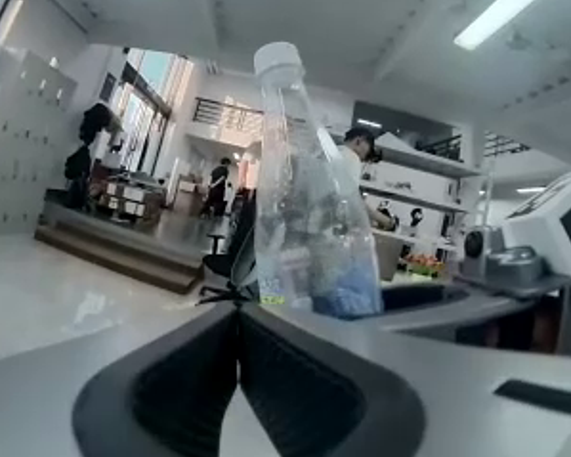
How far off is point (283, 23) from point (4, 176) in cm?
320.5

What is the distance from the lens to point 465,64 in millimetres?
2580

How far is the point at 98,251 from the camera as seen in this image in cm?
253.0

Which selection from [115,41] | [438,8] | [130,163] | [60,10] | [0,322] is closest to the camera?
[0,322]

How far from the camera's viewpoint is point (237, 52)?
296.3 centimetres

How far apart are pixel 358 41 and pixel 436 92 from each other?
130.5 centimetres

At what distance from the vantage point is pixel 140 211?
3.460 meters

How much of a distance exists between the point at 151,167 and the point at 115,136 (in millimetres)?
1024

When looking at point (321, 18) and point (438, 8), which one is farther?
point (321, 18)

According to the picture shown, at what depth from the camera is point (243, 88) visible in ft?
15.944

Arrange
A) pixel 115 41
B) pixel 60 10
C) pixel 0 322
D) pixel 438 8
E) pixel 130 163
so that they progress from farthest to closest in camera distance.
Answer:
1. pixel 130 163
2. pixel 115 41
3. pixel 60 10
4. pixel 438 8
5. pixel 0 322

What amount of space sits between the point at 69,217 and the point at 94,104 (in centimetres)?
184.8

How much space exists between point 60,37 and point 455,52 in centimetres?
446.9

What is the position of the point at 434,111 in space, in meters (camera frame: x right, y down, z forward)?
(1.892, -1.353, 3.296)

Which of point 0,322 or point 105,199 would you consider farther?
point 105,199

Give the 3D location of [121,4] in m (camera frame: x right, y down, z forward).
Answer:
(-1.823, -2.527, 2.320)

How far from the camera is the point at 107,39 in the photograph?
9.093ft

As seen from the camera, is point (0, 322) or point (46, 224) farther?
point (46, 224)

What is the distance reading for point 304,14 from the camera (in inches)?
91.30

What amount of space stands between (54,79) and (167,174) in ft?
9.484

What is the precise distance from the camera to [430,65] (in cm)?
279.6

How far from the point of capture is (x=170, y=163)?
492.4 centimetres

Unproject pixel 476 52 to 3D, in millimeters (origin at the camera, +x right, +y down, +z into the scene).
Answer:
(1960, -1593, 2333)
